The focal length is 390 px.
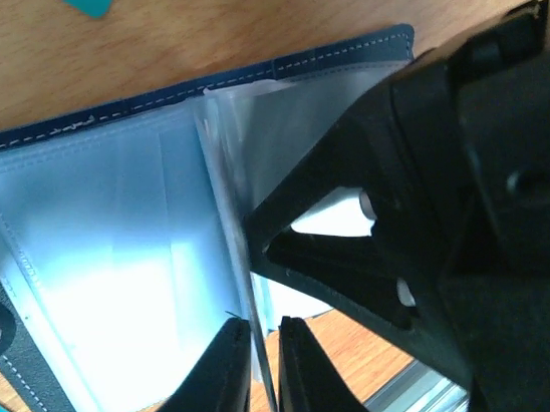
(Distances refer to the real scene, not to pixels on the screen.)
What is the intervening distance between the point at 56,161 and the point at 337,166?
0.073 meters

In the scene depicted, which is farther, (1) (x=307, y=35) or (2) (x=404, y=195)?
(1) (x=307, y=35)

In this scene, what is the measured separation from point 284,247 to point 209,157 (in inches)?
1.41

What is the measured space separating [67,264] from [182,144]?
0.047m

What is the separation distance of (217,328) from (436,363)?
0.268ft

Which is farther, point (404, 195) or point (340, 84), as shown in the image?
point (340, 84)

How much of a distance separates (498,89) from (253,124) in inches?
3.54

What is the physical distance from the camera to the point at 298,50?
124mm

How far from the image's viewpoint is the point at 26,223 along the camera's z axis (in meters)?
0.101

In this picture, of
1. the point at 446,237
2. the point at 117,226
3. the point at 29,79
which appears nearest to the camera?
the point at 446,237

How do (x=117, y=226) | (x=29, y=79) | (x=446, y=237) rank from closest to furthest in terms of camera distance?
(x=446, y=237) → (x=29, y=79) → (x=117, y=226)

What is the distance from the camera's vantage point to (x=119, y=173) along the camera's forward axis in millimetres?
108

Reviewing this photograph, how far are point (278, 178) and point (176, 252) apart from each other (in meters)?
0.040

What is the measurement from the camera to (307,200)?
90mm

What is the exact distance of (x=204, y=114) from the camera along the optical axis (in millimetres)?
112

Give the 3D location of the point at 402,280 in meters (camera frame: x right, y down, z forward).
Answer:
(0.026, 0.015, 0.080)

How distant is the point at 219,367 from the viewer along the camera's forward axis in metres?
0.068

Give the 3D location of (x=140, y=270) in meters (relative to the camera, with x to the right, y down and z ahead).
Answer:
(-0.042, 0.020, 0.122)

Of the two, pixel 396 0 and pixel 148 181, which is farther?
pixel 396 0

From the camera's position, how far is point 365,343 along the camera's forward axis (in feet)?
0.661

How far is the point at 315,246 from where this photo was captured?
12.1 cm

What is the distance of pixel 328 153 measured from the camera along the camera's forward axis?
7.6cm

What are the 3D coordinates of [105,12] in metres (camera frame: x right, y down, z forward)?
(-0.042, -0.048, 0.095)
